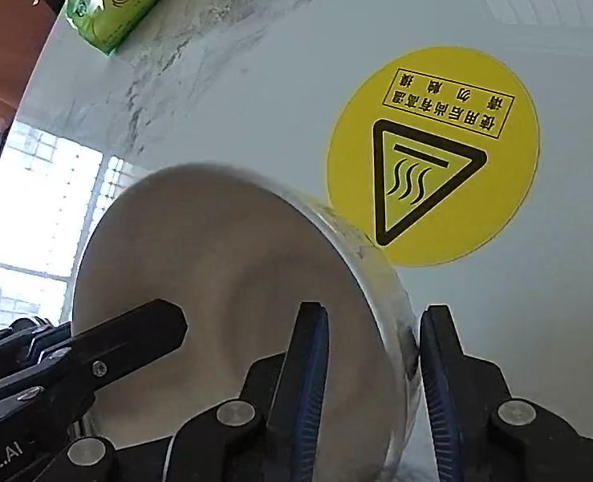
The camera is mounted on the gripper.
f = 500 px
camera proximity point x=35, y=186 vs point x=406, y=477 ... point x=406, y=477
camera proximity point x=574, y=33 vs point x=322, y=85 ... point x=574, y=33
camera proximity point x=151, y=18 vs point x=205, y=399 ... point x=205, y=399
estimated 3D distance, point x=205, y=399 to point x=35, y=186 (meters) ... 0.391
